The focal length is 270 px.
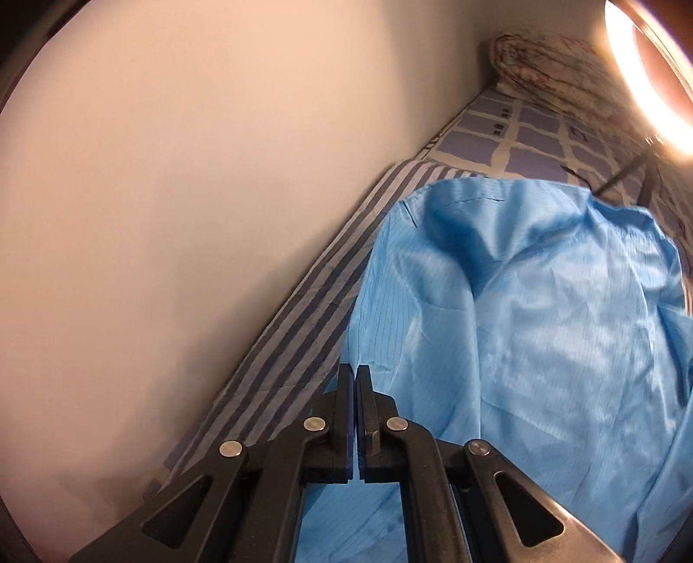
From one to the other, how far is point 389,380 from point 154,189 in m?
0.241

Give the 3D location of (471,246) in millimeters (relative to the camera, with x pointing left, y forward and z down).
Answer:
(-128, 254, -51)

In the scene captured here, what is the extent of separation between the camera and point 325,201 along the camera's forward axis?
1.073ft

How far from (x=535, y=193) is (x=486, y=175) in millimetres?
154

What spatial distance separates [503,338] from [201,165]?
1.042 feet

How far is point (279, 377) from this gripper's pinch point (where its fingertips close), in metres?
0.168

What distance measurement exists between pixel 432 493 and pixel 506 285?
0.257m

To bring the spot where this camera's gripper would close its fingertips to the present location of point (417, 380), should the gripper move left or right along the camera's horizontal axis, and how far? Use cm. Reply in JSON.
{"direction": "right", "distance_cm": 5.7}

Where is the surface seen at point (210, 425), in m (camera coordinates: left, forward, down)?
(0.167, 0.267, 0.157)

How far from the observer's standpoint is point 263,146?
0.220m

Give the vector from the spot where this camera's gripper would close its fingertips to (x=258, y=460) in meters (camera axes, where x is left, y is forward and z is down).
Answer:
(0.028, -0.063, 0.013)

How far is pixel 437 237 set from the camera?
0.274m

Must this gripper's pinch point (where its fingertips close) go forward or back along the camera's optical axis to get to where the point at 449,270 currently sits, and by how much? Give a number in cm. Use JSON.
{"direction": "forward", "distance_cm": 12.6}

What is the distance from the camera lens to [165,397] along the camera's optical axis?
0.749 feet

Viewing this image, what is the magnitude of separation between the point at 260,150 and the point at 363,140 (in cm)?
17.0

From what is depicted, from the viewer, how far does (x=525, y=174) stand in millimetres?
361

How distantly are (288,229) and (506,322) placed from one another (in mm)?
257

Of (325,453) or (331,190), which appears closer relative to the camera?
(325,453)

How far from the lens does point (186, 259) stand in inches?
8.12

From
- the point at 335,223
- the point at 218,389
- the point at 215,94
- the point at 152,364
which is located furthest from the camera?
the point at 335,223

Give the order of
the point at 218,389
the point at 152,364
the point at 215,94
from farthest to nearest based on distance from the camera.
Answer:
the point at 218,389, the point at 152,364, the point at 215,94

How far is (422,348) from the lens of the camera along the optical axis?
22.4 centimetres

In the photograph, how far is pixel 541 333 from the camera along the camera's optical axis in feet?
0.720

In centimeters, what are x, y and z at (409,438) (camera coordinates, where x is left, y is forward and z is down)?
(-1.9, 7.2, 4.3)

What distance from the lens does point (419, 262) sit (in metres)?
0.259

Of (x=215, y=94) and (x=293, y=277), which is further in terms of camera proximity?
(x=293, y=277)

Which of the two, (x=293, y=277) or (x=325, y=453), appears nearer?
(x=325, y=453)
